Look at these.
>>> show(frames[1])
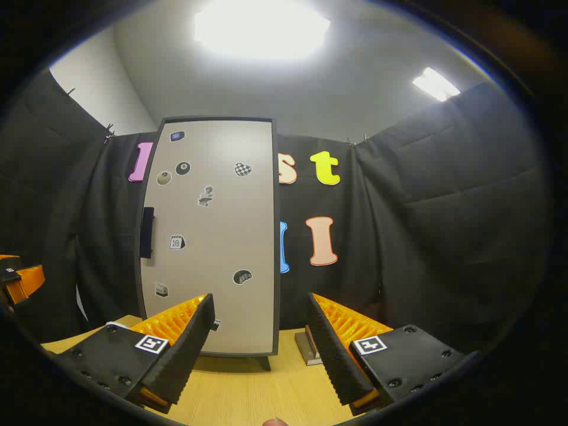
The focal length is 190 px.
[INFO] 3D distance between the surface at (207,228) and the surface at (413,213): 80.8 centimetres
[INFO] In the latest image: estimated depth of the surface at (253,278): 42.2 centimetres
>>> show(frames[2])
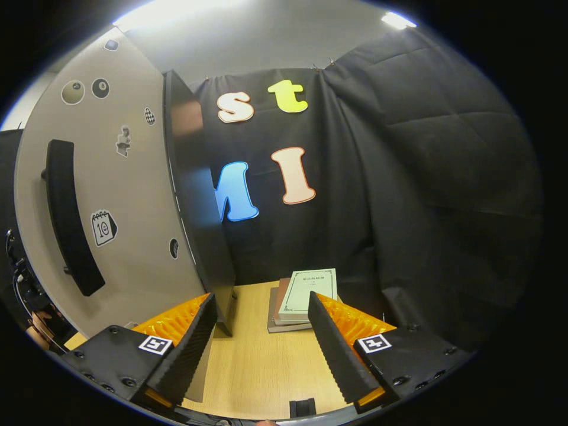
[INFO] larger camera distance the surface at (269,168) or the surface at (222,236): the surface at (269,168)
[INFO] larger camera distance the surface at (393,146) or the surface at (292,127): the surface at (292,127)
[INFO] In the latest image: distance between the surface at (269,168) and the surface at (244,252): 42.7 centimetres
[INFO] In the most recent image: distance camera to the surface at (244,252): 79.3 centimetres
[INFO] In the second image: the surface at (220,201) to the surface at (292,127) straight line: 50.5 centimetres
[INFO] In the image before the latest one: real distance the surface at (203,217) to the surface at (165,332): 39.2 centimetres
